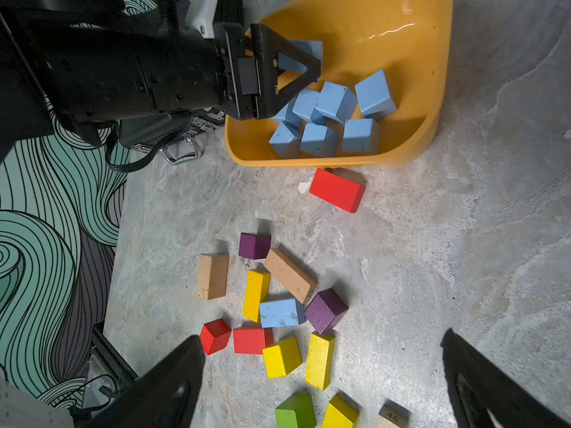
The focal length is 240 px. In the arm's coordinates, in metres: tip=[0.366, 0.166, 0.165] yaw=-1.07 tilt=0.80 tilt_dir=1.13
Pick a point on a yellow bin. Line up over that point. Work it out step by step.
Yellow bin: pixel (374, 34)
Spot straight below the gripper: (405, 291)
Gap right in the image ~ -0.018 m
Gap up in the image ~ 0.261 m
Image right, in the arm's axes = (cos(yaw), sin(yaw)) = (cos(-1.07), sin(-1.07)) = (0.480, -0.877)
Image up, in the arm's axes = (-sin(yaw), cos(yaw)) = (0.877, 0.480)
Move = gap right * image right + gap up * image up = -0.018 * (0.480, -0.877) + 0.261 * (0.877, 0.480) = (0.220, 0.141) m
New position = tip + move = (0.366, 0.166) + (0.220, 0.141) = (0.586, 0.307) m
Length of the move = sqrt(0.220**2 + 0.141**2) = 0.261 m
Already lined up (within 0.02 m)? 0.261 >= 0.02, so no
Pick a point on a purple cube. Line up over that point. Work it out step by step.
Purple cube: pixel (324, 312)
Spot straight below the gripper: (405, 291)
Gap right in the image ~ -0.075 m
Gap up in the image ~ -0.022 m
Image right, in the arm's axes = (cos(yaw), sin(yaw)) = (cos(-1.07), sin(-1.07)) = (0.480, -0.877)
Image up, in the arm's axes = (-sin(yaw), cos(yaw)) = (0.877, 0.480)
Move = gap right * image right + gap up * image up = -0.075 * (0.480, -0.877) + (-0.022) * (0.877, 0.480) = (-0.055, 0.055) m
New position = tip + move = (0.366, 0.166) + (-0.055, 0.055) = (0.311, 0.221) m
Length of the move = sqrt((-0.055)**2 + 0.055**2) = 0.078 m
Already lined up (within 0.02 m)? 0.078 >= 0.02, so no
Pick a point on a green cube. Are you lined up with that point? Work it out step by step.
Green cube: pixel (295, 413)
Spot straight below the gripper: (405, 291)
Gap right in the image ~ -0.114 m
Gap up in the image ~ -0.123 m
Image right, in the arm's axes = (cos(yaw), sin(yaw)) = (cos(-1.07), sin(-1.07)) = (0.480, -0.877)
Image up, in the arm's axes = (-sin(yaw), cos(yaw)) = (0.877, 0.480)
Move = gap right * image right + gap up * image up = -0.114 * (0.480, -0.877) + (-0.123) * (0.877, 0.480) = (-0.163, 0.041) m
New position = tip + move = (0.366, 0.166) + (-0.163, 0.041) = (0.203, 0.207) m
Length of the move = sqrt((-0.163)**2 + 0.041**2) = 0.168 m
Lined up (within 0.02 m)? 0.168 >= 0.02, so no
